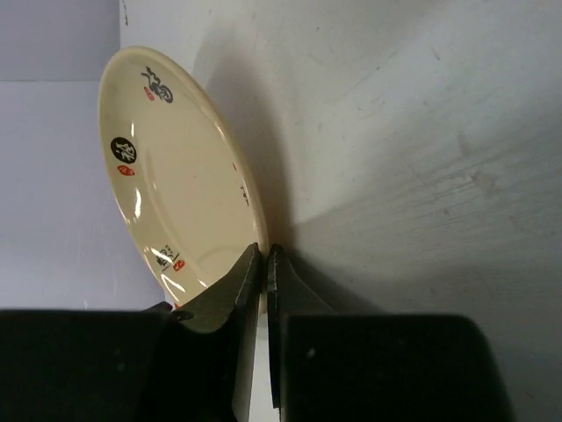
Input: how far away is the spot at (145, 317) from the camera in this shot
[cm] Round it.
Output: 4 cm.
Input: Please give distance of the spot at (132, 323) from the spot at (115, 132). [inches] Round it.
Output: 8 in.
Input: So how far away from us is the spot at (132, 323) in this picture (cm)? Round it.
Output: 4 cm.
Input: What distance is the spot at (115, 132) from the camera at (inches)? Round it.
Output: 8 in.
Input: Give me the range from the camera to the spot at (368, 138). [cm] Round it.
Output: 9 cm.
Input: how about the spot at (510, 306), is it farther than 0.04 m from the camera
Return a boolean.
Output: True
